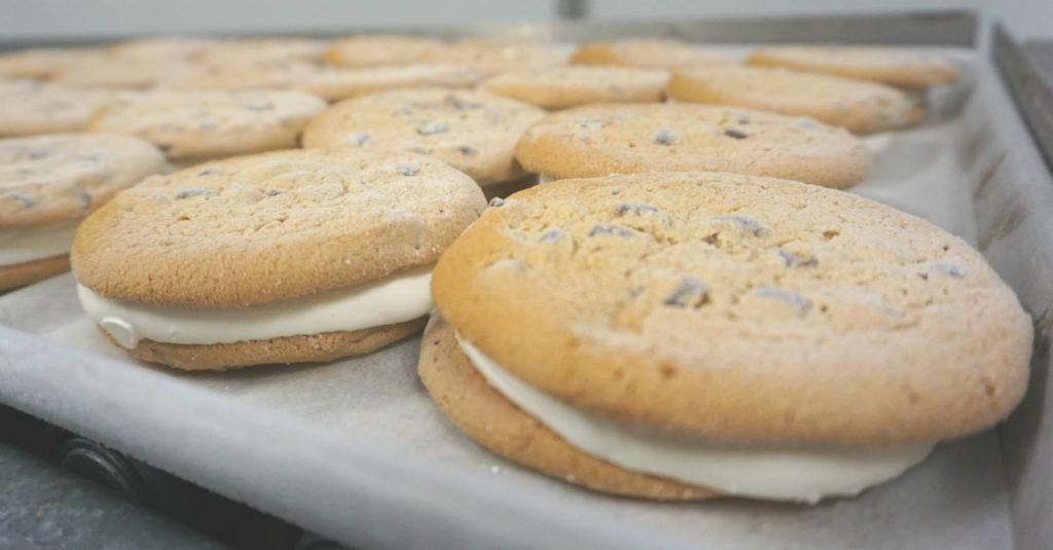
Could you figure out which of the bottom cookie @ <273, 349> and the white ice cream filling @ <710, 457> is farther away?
the bottom cookie
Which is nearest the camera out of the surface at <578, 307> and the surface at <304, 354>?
the surface at <578, 307>
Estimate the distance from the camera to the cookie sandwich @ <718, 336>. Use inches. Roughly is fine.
about 6 inches
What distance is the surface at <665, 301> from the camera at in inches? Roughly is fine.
about 6 inches
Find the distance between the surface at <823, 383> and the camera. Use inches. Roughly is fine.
about 6 inches
